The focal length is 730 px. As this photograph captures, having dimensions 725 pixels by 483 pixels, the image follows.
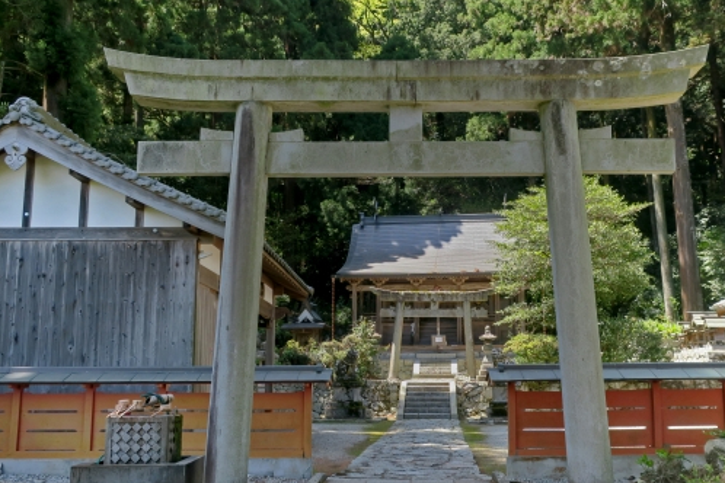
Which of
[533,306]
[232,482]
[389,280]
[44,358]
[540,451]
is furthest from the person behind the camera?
[389,280]

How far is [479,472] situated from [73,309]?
6409mm

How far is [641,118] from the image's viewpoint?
32222 millimetres

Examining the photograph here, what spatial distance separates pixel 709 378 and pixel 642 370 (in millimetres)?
850

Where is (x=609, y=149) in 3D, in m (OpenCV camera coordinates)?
(2.40, -0.90, 7.02)

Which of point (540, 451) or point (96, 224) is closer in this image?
point (540, 451)

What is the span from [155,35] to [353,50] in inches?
530

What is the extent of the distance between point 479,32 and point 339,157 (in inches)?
1157

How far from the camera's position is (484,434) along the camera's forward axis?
15093mm

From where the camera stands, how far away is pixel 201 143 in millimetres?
7237

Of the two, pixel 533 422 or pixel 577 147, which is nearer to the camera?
pixel 577 147

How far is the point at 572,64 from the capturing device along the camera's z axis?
6.96m

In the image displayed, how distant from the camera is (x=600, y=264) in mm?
17310

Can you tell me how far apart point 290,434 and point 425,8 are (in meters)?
34.4

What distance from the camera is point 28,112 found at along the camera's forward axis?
36.9 feet

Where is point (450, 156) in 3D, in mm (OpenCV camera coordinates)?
(853, -824, 7047)

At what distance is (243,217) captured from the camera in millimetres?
6929

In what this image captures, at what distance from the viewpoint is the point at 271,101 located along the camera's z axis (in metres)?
7.21

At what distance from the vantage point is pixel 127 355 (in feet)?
36.3

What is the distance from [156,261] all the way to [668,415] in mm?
7597

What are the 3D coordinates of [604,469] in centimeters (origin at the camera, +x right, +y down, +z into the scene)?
(215, 202, 638)

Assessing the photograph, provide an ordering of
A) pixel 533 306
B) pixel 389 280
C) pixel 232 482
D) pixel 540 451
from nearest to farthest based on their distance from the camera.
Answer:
pixel 232 482 → pixel 540 451 → pixel 533 306 → pixel 389 280

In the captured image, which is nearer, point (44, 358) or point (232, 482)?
point (232, 482)
